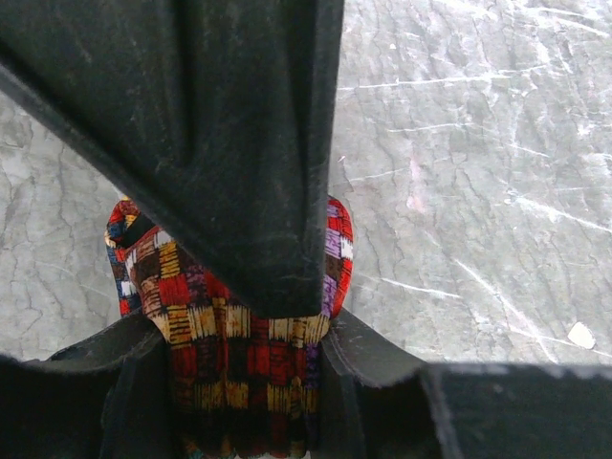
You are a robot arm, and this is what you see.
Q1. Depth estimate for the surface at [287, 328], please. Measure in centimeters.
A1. 9.1 cm

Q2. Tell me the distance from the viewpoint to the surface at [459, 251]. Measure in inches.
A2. 6.8 in

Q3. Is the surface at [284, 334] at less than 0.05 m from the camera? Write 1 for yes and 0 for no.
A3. 0

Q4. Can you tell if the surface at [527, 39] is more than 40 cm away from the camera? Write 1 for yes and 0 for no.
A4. 0

